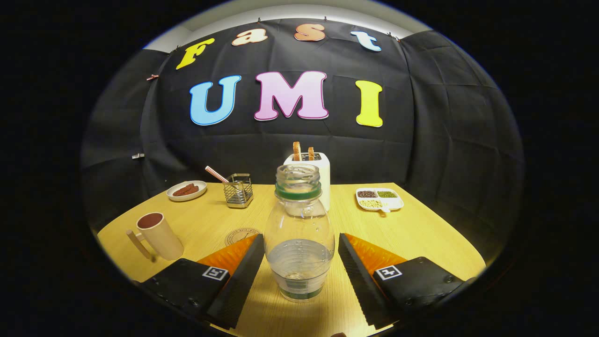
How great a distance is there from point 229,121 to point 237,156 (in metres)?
0.203

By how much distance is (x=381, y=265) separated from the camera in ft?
0.258

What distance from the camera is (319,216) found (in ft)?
0.382

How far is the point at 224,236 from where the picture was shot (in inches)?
11.20

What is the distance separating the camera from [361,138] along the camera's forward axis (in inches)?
27.09

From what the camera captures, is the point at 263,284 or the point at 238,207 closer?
the point at 263,284

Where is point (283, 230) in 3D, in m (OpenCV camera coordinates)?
(-0.016, 0.049, 0.111)

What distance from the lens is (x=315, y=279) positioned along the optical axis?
12.1 centimetres

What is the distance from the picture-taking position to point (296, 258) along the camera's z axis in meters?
0.109

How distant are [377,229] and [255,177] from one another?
60.2 centimetres

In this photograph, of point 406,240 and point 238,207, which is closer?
point 406,240

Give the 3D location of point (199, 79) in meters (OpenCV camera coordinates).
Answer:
(-0.598, -0.625, 0.546)

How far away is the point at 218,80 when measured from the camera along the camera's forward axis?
0.562 metres

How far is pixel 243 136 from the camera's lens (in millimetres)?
664

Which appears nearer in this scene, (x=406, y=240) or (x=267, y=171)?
(x=406, y=240)

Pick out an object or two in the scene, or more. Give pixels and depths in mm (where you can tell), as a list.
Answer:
- beige cup (159, 236)
- white toaster (323, 180)
- metal holder (238, 190): 443 mm
- clear uncapped bottle (299, 234)
- wooden table (421, 234): 254 mm
- round coaster (239, 235): 294 mm

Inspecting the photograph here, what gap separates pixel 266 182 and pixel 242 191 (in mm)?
293

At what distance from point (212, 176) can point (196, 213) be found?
0.407 meters
